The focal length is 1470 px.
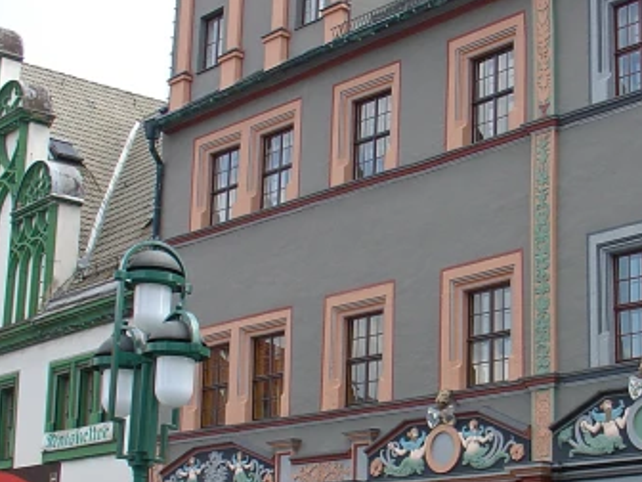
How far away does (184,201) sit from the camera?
28.8 m

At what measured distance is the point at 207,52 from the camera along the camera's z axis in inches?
1156

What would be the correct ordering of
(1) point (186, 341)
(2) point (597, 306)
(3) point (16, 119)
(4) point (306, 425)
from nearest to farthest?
1. (1) point (186, 341)
2. (2) point (597, 306)
3. (4) point (306, 425)
4. (3) point (16, 119)

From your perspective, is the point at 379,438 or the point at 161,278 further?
the point at 379,438

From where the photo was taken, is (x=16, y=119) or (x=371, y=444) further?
(x=16, y=119)

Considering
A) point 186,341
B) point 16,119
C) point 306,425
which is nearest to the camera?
point 186,341

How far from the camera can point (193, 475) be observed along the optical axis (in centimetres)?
2622

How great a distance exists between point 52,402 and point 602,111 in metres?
15.1

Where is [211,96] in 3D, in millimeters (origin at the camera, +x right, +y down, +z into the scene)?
(-2039, -2689, 28034)

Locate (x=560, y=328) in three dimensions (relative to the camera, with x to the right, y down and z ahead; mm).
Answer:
(3371, 1218, 20522)

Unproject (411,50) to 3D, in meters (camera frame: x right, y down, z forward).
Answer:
(1.50, -3.11, 24.33)

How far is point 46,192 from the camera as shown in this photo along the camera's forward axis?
33.2m

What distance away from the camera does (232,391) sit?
26283 mm

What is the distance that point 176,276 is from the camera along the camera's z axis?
40.8 ft

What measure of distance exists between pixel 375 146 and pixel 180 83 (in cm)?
602

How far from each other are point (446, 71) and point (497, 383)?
17.5ft

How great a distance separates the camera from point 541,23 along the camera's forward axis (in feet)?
71.9

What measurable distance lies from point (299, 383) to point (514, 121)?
6022mm

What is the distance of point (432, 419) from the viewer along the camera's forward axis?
21.9 meters

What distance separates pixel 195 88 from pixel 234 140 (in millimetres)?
1927

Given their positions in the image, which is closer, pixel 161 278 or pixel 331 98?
pixel 161 278

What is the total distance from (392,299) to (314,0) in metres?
6.51

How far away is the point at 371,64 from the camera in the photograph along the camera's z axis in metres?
25.1
